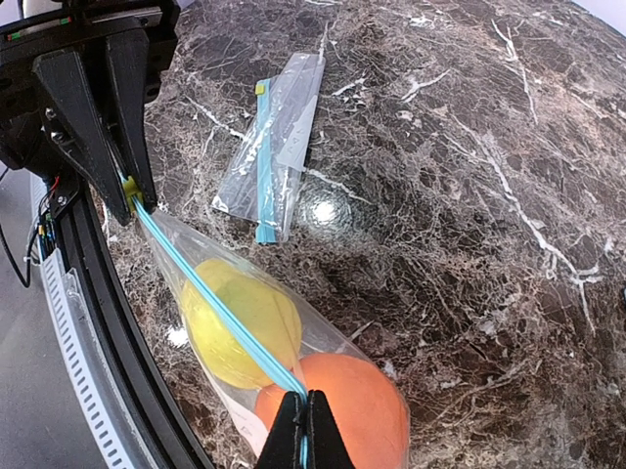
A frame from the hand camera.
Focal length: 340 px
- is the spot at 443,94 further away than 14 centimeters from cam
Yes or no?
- Yes.
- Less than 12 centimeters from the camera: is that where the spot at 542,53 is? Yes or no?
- No.
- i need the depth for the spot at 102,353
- Roughly 29.3 centimeters.
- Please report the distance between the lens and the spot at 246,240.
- Roughly 29.4 centimeters.
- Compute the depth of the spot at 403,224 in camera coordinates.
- Roughly 26.1 centimeters.
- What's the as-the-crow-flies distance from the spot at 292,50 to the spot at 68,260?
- Roughly 38.6 centimeters.
